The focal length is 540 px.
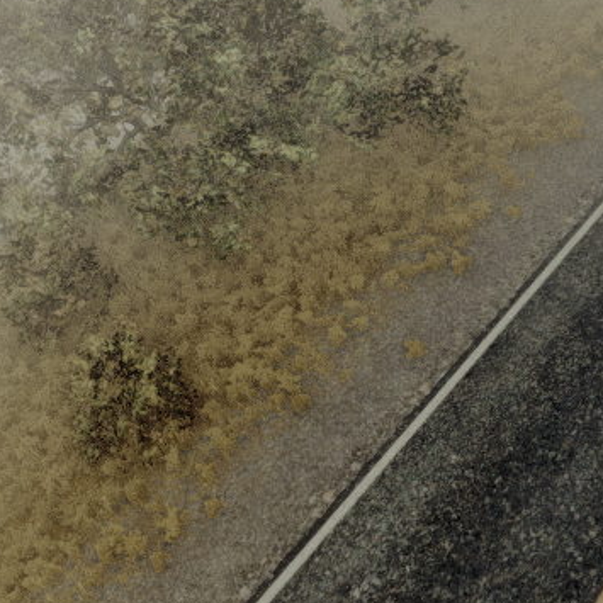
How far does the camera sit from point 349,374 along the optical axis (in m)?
12.2

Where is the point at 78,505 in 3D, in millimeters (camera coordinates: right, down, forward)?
(-4785, 4289, 11398)

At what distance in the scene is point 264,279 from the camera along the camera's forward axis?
1468cm

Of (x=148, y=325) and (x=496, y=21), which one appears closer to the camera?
(x=148, y=325)

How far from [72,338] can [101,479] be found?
4486mm

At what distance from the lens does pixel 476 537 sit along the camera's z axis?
31.0 feet

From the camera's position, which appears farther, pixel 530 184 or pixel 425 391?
pixel 530 184

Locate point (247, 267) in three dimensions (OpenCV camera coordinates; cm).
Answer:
(-160, -100, 1505)

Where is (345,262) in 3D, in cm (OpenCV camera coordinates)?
(105, -108, 1436)

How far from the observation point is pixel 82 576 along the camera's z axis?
10465 mm

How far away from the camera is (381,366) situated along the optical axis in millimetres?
12294

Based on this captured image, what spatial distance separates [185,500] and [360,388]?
4286 millimetres

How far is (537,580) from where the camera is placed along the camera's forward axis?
8888 millimetres

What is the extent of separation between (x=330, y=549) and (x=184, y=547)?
2810 mm

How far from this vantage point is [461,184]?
15.1 meters

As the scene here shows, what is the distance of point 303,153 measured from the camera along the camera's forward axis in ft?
40.7

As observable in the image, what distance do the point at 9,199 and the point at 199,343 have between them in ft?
21.0

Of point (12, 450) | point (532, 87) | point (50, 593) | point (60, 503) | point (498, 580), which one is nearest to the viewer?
point (498, 580)

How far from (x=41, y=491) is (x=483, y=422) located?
938cm

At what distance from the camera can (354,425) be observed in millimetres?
11469

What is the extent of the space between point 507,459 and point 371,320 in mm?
4251

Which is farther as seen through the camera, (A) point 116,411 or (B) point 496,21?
(B) point 496,21

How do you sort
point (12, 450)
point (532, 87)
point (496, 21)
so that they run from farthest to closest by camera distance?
point (496, 21) → point (532, 87) → point (12, 450)
